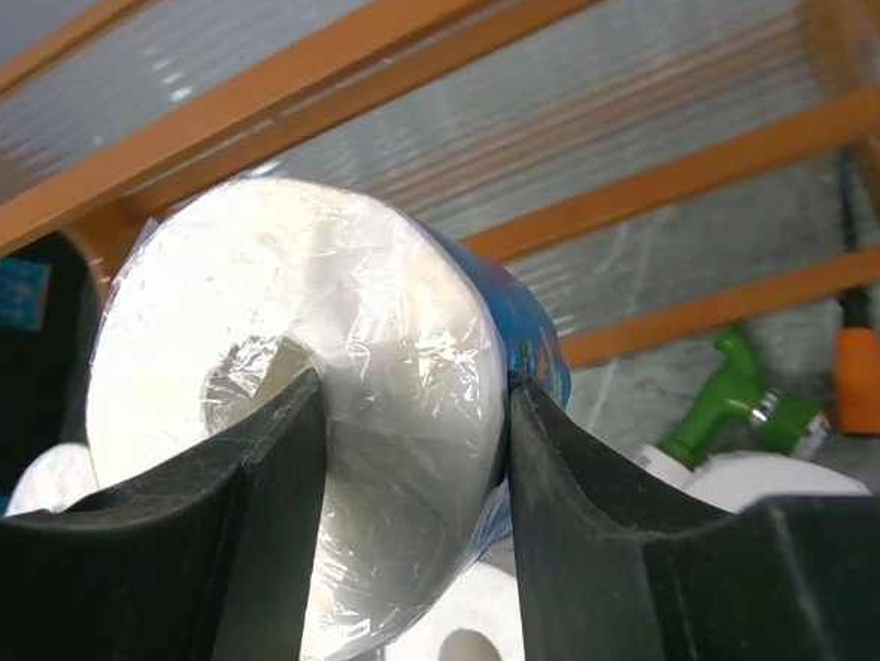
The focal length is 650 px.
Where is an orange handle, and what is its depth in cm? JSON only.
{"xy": [859, 351], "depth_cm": 38.0}
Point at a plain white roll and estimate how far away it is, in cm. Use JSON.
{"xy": [288, 273], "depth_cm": 14.7}
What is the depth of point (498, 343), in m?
0.135
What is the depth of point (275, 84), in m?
0.244
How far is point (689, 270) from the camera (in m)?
0.450
